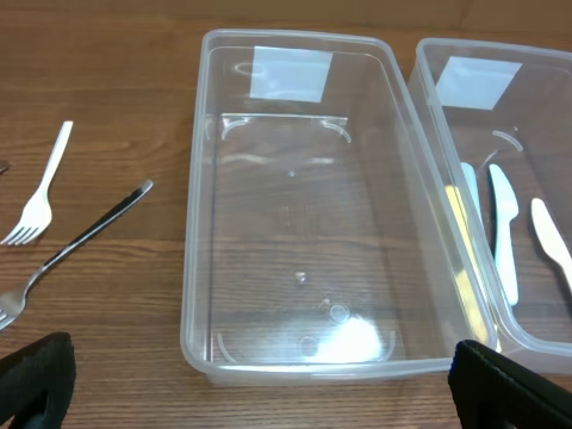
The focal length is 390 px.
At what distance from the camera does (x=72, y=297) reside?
30.4 cm

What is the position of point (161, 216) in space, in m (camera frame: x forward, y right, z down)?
(0.358, -0.117, 0.002)

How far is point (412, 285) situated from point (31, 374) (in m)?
0.326

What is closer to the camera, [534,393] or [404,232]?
[534,393]

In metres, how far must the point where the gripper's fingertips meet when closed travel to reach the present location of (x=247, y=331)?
0.224

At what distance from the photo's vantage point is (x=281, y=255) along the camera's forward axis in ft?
1.157

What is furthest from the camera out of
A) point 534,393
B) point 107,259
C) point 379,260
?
point 379,260

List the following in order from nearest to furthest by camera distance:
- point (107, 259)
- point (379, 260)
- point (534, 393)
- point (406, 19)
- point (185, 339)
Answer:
point (534, 393)
point (185, 339)
point (107, 259)
point (379, 260)
point (406, 19)

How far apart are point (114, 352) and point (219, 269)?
0.104m

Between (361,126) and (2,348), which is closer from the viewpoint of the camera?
(2,348)

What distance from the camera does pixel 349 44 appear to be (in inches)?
15.16

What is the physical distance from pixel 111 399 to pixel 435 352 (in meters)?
0.253

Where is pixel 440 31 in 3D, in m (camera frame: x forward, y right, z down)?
(0.604, 0.236, -0.281)

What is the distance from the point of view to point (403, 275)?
358mm

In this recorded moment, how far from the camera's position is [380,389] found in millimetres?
299

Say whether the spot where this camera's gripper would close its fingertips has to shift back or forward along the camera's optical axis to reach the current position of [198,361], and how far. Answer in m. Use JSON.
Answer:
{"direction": "forward", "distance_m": 0.108}

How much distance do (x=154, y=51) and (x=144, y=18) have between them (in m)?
0.080

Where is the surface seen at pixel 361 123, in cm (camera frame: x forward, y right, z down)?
(44.7, 8.6, -10.4)

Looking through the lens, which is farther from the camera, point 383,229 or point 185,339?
point 383,229

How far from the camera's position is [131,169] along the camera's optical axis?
384mm

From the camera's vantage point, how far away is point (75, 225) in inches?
13.39

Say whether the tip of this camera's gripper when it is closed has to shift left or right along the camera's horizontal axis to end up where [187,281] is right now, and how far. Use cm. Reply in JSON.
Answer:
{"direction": "left", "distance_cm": 5.2}

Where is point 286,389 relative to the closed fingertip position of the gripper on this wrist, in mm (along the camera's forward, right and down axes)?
(194, 7, 97)

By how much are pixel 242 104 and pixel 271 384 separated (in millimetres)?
293

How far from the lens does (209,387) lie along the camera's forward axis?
0.924ft

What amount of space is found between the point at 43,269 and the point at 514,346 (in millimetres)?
351

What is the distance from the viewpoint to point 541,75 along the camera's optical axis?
43.3 cm
